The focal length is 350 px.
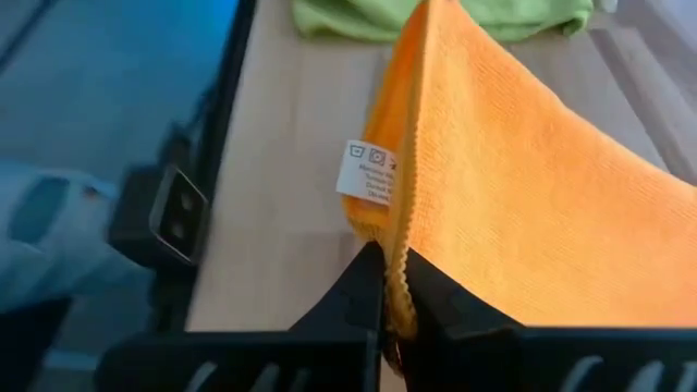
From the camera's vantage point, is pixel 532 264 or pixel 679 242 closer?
pixel 532 264

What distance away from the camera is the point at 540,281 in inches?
6.71

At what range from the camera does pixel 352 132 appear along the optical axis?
262 millimetres

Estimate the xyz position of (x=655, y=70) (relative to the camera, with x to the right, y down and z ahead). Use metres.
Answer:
(0.247, -0.104, 0.286)

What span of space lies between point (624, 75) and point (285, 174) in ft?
0.923

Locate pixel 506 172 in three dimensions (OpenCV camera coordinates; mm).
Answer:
(73, -12, 166)

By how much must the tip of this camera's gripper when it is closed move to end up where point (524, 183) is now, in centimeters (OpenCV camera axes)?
(7.3, -2.5, 6.2)

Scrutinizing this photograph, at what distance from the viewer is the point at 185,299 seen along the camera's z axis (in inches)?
7.98

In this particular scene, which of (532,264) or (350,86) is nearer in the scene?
(532,264)

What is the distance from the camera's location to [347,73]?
0.295 m

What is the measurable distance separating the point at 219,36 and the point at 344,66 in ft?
0.417

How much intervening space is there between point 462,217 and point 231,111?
0.682 feet

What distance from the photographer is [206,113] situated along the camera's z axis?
27.8 cm

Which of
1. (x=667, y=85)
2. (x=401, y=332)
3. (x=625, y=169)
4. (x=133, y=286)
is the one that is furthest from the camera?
(x=667, y=85)

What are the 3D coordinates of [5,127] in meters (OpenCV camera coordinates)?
(-0.274, -0.055, 0.278)

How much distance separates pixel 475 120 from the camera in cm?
15.3

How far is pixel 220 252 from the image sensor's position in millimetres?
218

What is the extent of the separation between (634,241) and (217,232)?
0.243m

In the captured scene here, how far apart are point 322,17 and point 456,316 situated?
0.324 meters

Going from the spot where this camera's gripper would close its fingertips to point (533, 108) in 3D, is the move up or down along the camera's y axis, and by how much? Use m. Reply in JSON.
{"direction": "up", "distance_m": 0.061}

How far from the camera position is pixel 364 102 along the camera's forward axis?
27.7 centimetres

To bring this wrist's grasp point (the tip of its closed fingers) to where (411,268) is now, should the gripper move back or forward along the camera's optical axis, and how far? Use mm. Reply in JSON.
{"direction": "back", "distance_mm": 24}

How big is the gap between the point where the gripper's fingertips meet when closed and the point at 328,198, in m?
0.129

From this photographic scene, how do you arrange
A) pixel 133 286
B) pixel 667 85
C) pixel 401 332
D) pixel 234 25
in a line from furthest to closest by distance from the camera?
pixel 234 25
pixel 667 85
pixel 133 286
pixel 401 332

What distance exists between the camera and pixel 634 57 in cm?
29.4

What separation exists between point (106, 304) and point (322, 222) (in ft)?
0.444

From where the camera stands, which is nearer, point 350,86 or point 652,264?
point 652,264
